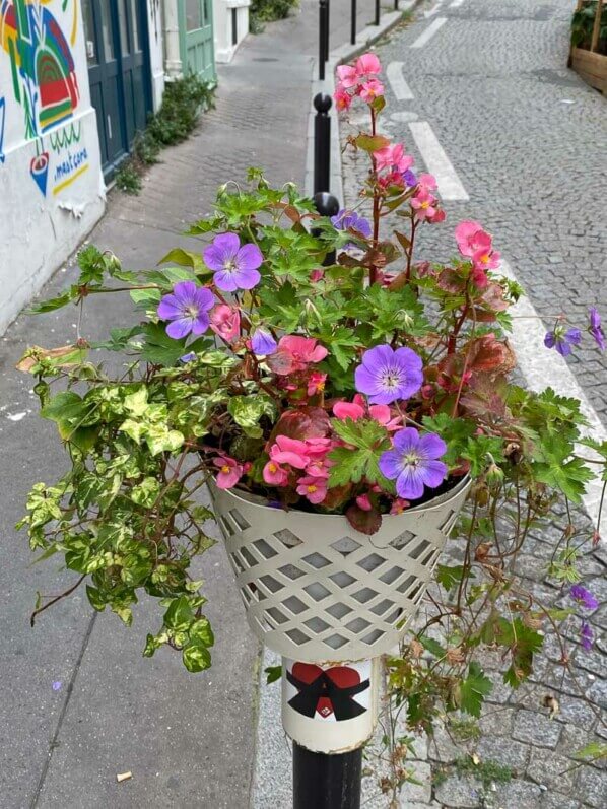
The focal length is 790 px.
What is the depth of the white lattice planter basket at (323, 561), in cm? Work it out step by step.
Edges: (209, 486), (469, 486)
Physical size ~ 32.3 cm
Size in the image = 469 - 209 = 260 px
Distance = focal length * physical size / size in the image = 790 * 32.3 / 260 = 98.1 cm
